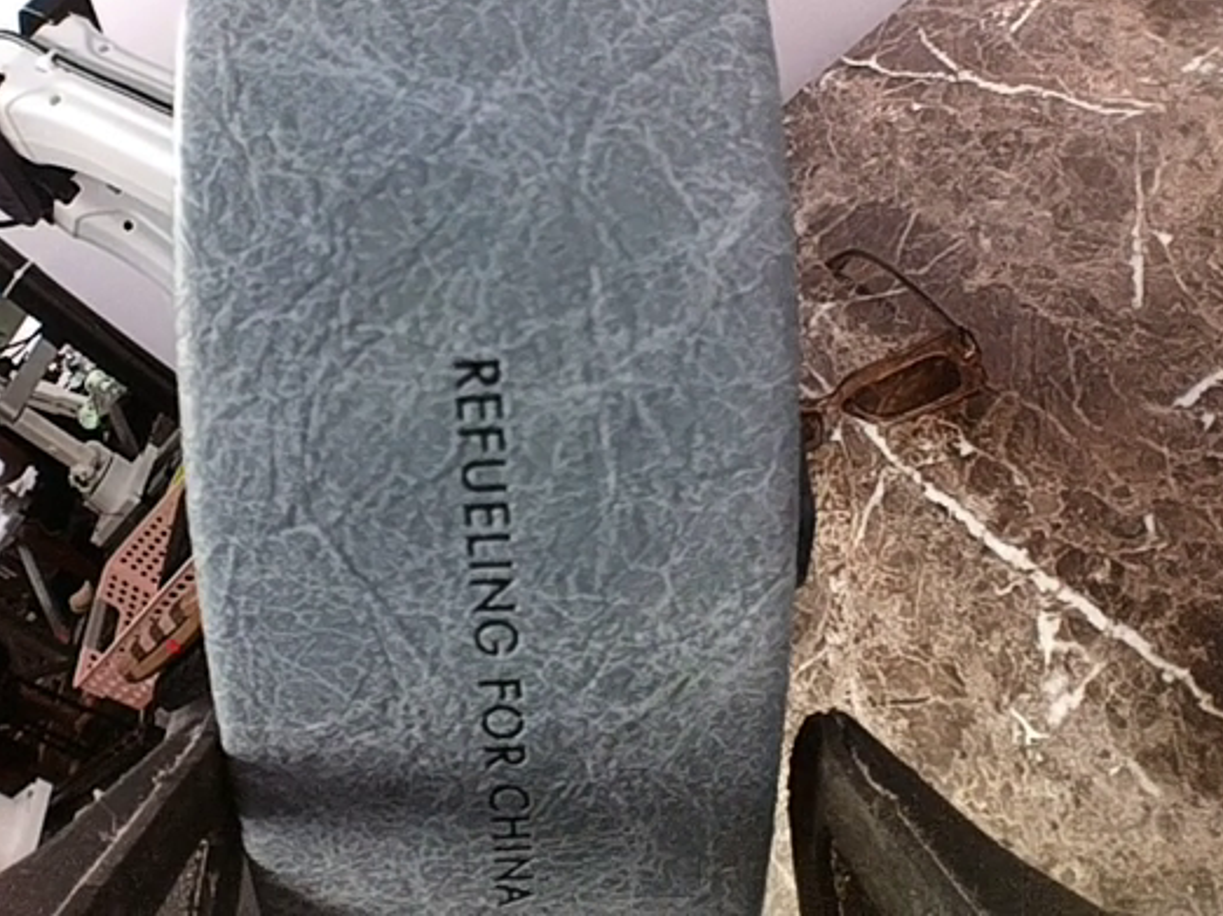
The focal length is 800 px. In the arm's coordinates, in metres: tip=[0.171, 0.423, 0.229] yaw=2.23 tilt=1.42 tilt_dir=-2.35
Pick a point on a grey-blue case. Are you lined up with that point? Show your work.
Grey-blue case: pixel (486, 289)
Spot straight below the gripper: (517, 763)
Gap right in the image ≈ 0.035 m, ignoring height (the point only appears left of the landing spot because of the viewpoint)
Gap up in the image ≈ 0.024 m
Image right, in the arm's axes = (cos(yaw), sin(yaw)) = (cos(2.23), sin(2.23)) = (-0.612, 0.790)
Image up, in the arm's axes = (-sin(yaw), cos(yaw)) = (-0.790, -0.612)
Move = gap right * image right + gap up * image up = 0.035 * (-0.612, 0.790) + 0.024 * (-0.790, -0.612) = (-0.040, 0.013) m
New position = tip + move = (0.171, 0.423) + (-0.040, 0.013) = (0.131, 0.436) m
Length of the move = sqrt((-0.040)^2 + 0.013^2) = 0.042 m
Lined up (within 0.02 m)? 0.042 >= 0.02, so no
